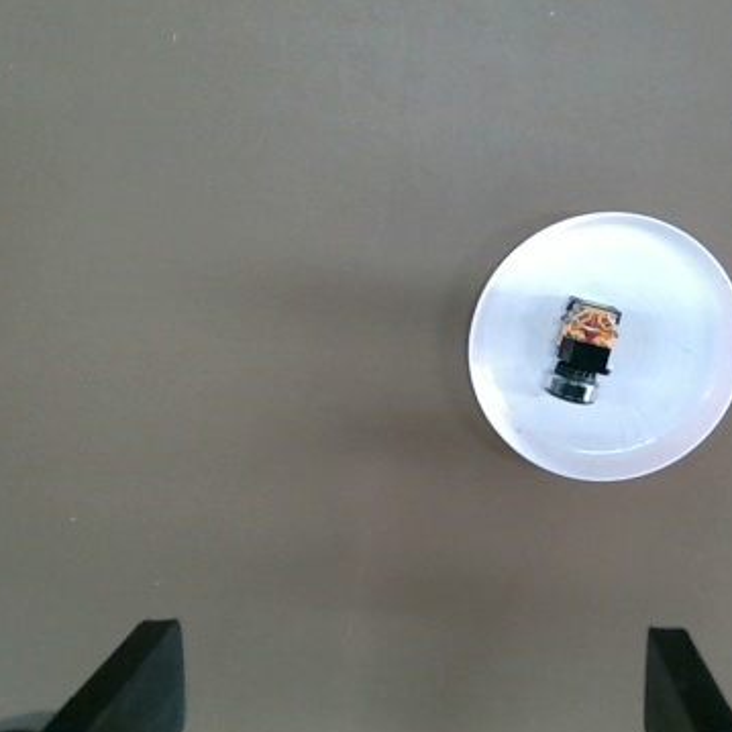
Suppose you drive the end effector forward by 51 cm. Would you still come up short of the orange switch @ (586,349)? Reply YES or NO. NO
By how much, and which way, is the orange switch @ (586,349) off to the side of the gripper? 8.8 cm to the right
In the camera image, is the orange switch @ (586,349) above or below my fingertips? above
